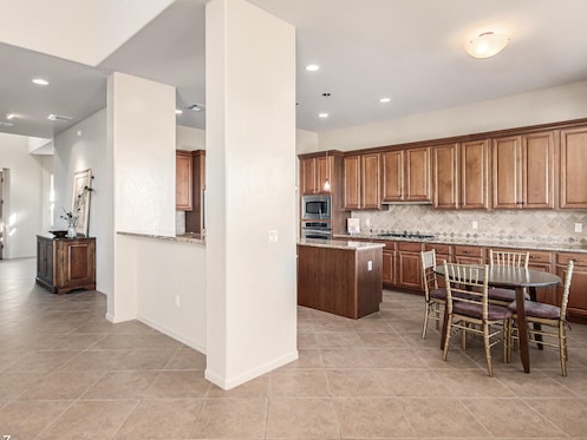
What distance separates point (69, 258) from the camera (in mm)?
5690

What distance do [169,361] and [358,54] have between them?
3595 millimetres

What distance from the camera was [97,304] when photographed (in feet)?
16.7

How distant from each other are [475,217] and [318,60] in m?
3.58

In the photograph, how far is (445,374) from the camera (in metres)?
3.01

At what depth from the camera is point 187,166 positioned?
6.68 metres

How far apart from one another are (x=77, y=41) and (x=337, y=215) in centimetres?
484

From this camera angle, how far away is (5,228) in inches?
407

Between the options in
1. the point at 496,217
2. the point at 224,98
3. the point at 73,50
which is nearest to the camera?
the point at 224,98

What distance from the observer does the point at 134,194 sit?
14.8 ft

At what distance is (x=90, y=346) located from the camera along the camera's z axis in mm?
3562

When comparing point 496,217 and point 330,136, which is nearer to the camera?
point 496,217

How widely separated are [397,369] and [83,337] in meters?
3.16

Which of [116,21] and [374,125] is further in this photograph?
[374,125]

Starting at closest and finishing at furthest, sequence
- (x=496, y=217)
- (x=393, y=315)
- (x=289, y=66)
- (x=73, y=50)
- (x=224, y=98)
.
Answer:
1. (x=224, y=98)
2. (x=289, y=66)
3. (x=73, y=50)
4. (x=393, y=315)
5. (x=496, y=217)

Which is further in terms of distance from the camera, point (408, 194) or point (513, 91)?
point (408, 194)

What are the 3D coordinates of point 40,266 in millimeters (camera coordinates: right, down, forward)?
(-4450, 806, 6295)

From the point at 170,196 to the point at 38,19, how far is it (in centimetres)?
237

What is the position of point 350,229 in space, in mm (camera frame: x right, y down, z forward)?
(1114, 180, 7145)

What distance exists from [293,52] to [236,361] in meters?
2.68

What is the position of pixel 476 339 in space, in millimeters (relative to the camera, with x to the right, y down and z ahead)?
(1898, 1235, 3816)

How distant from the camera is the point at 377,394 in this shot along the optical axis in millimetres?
2681

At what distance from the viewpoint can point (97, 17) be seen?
3.87 m
